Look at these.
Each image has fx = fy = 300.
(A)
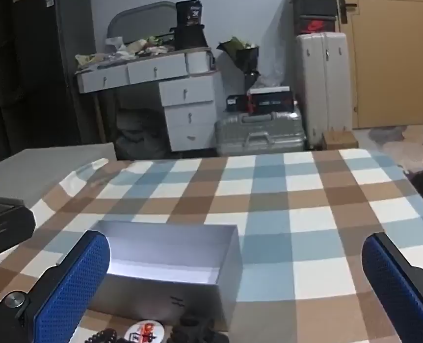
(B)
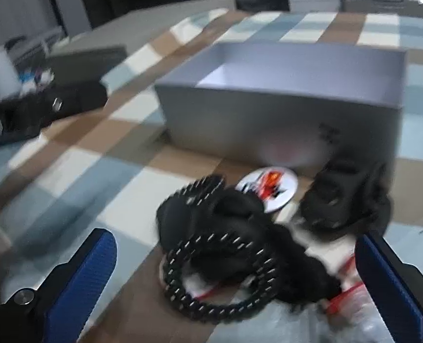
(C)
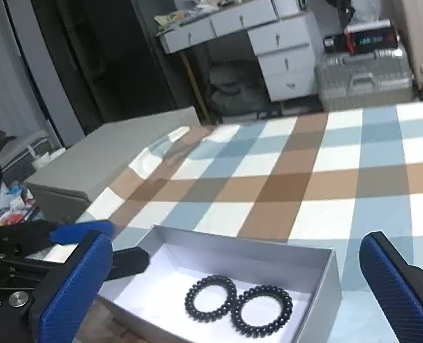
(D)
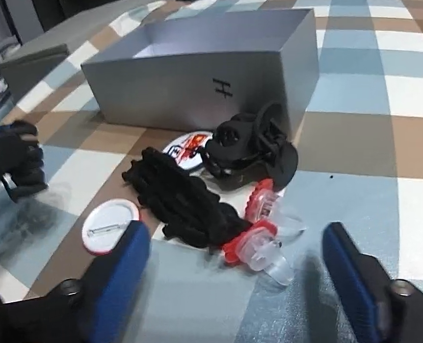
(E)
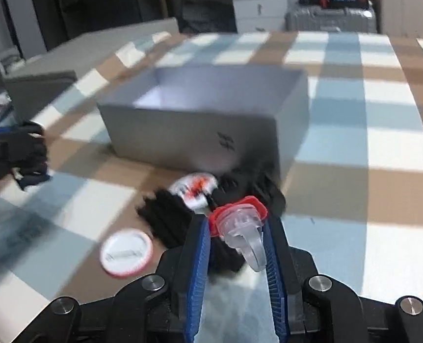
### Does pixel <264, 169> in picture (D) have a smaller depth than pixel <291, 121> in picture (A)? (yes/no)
yes

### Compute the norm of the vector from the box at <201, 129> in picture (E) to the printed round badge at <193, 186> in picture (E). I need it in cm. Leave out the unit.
4.7

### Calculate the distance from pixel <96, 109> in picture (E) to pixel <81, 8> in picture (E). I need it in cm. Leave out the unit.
231.7

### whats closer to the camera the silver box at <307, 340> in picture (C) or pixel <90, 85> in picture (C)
silver box at <307, 340> in picture (C)

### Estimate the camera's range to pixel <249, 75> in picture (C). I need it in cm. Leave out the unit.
196.5

